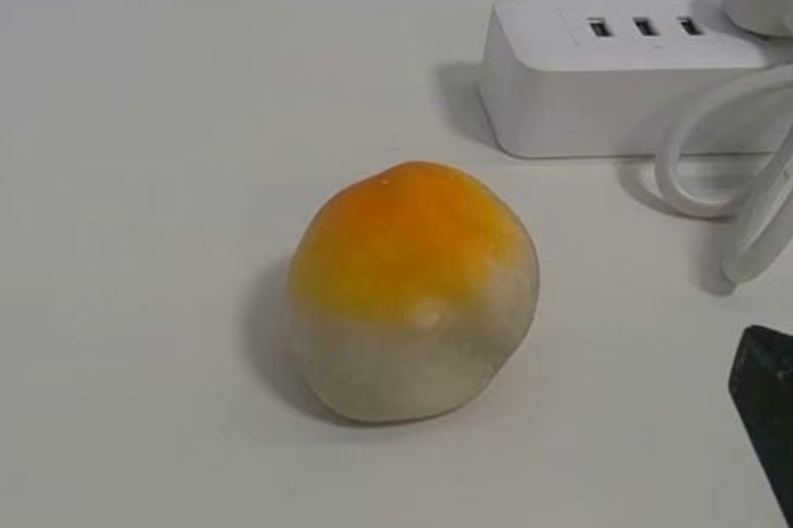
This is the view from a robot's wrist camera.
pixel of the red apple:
Not visible
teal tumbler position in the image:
No teal tumbler in view
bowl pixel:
Not found
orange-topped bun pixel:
(410, 287)
